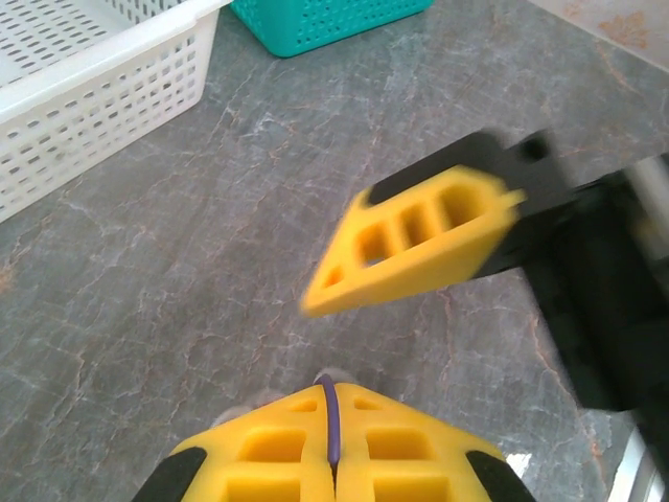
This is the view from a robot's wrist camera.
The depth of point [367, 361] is 25.2 centimeters.
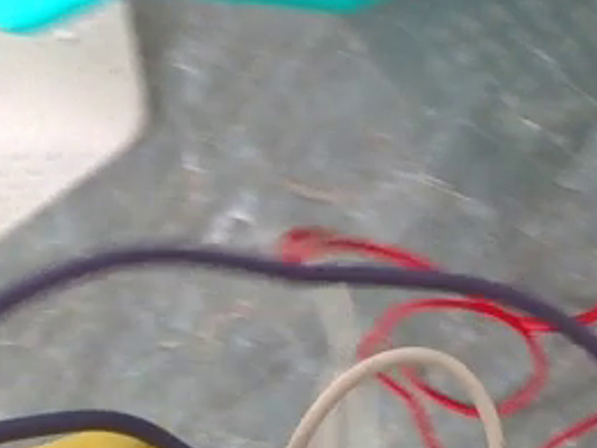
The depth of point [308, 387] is 26.8 centimeters.
